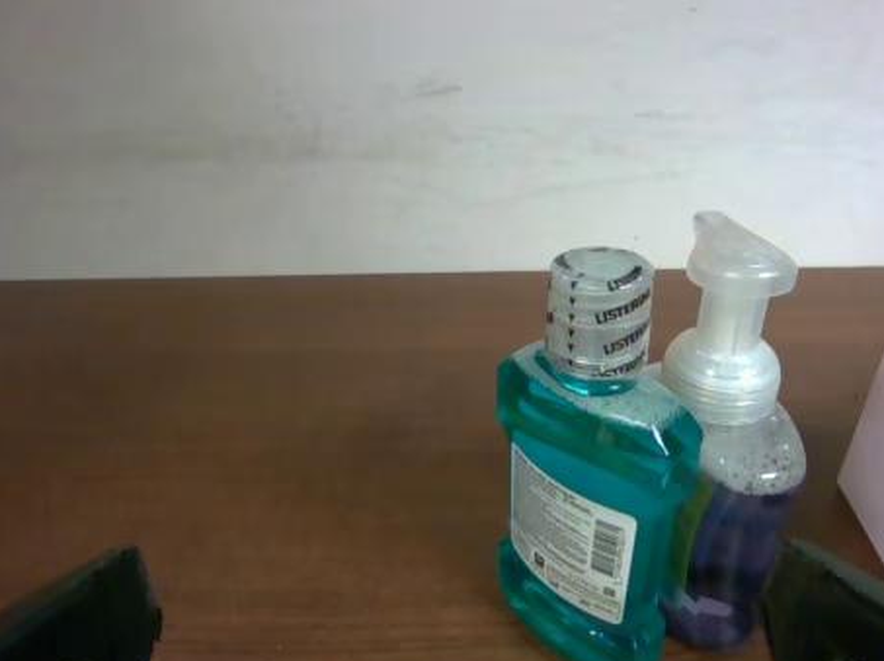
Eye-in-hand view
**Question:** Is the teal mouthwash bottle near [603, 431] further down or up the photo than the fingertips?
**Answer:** In the photo, the teal mouthwash bottle near [603, 431] appears further up.

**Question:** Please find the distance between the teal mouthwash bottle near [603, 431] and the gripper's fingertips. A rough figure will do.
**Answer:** My estimate: 4 in.

